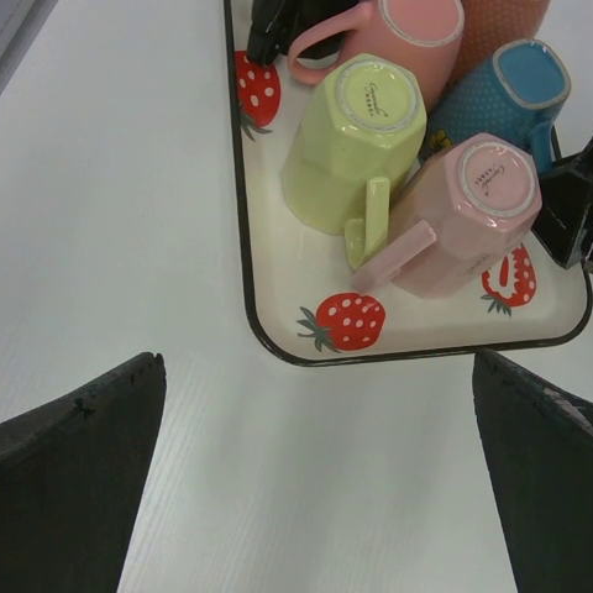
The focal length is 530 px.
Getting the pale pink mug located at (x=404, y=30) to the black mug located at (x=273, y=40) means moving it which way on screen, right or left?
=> Left
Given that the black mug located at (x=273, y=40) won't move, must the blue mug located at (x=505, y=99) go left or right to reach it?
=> Left
